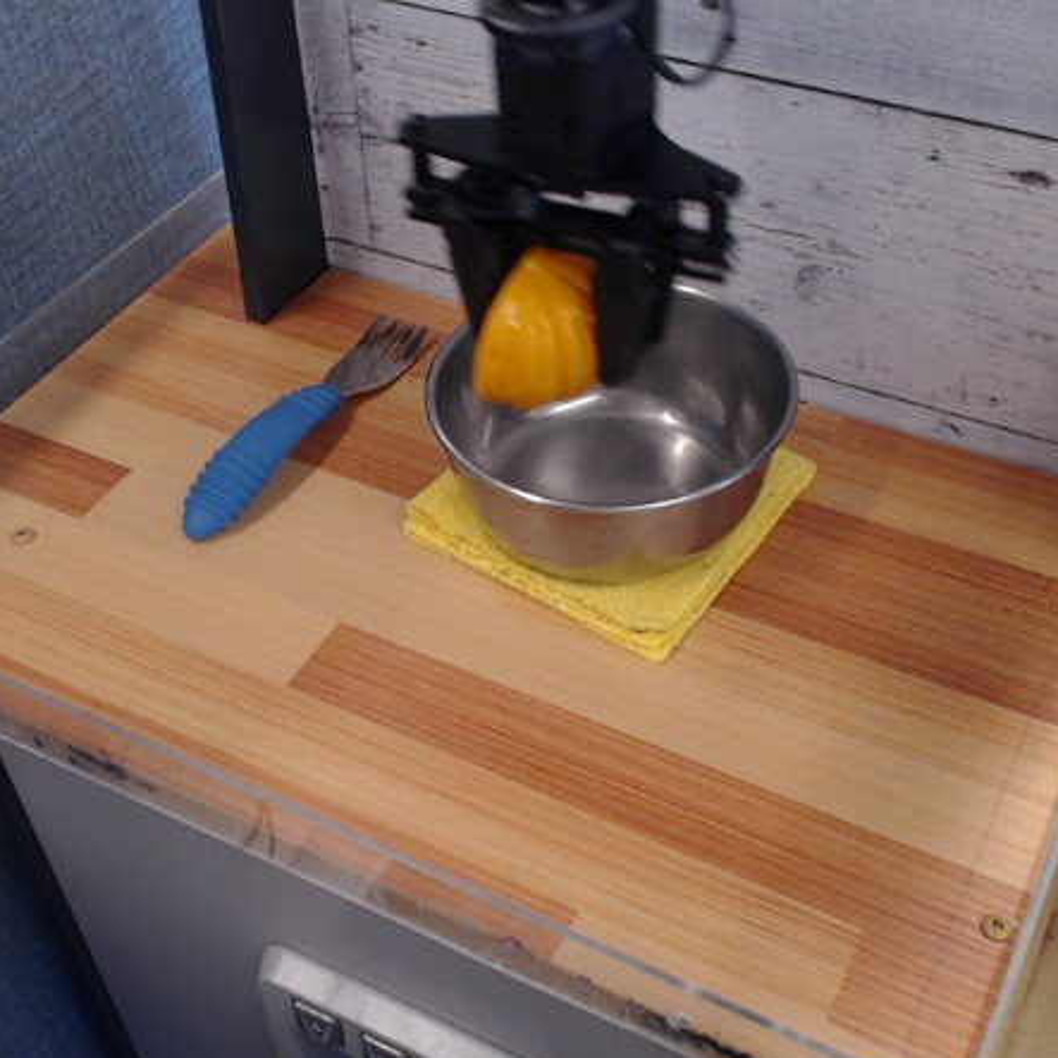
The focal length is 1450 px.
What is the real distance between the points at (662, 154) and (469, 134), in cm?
5.6
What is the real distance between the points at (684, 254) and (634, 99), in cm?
4.5
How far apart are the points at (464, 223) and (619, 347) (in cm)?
5.7
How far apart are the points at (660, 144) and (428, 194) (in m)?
0.070
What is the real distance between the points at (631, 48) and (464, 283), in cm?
8.3
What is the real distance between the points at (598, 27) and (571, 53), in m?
0.010
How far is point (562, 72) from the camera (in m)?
0.370
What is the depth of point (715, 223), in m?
0.390
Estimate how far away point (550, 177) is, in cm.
39.2
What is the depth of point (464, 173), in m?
0.418
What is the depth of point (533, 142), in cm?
38.8
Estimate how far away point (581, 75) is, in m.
0.368
